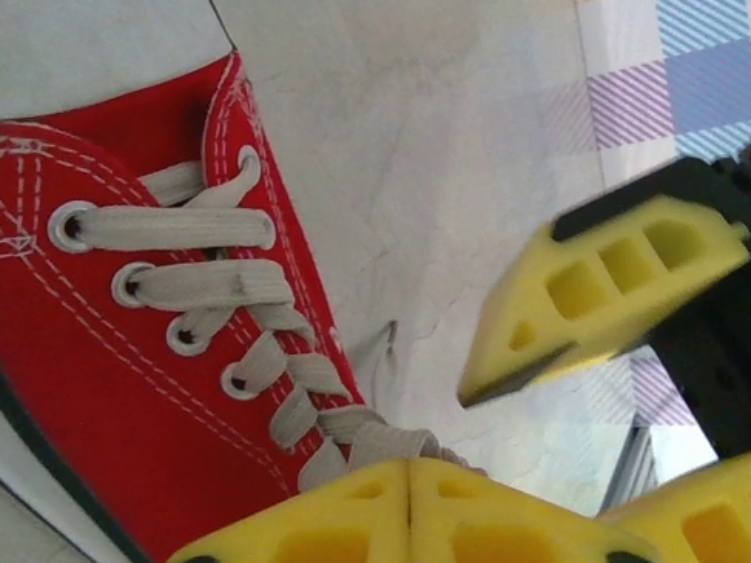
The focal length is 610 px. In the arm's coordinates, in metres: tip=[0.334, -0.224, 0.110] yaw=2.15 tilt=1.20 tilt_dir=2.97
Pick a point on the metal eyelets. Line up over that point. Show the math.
Metal eyelets: at (74, 225)
Going straight down, the gripper lands at: (147, 482)
Offset right in the picture ≈ -0.026 m
Offset up in the picture ≈ 0.046 m
Picture right, in the arm's axes = (cos(yaw), sin(yaw)) = (cos(2.15), sin(2.15)) = (-0.547, 0.837)
Picture up, in the arm's axes = (-sin(yaw), cos(yaw)) = (-0.837, -0.547)
Move = offset right * picture right + offset up * picture up = -0.026 * (-0.547, 0.837) + 0.046 * (-0.837, -0.547) = (-0.024, -0.047) m
New position = tip + move = (0.334, -0.224) + (-0.024, -0.047) = (0.310, -0.271) m
Distance to move = sqrt((-0.024)^2 + (-0.047)^2) = 0.053 m
Lined up before the move (within 0.02 m)? 0.053 >= 0.02, so no
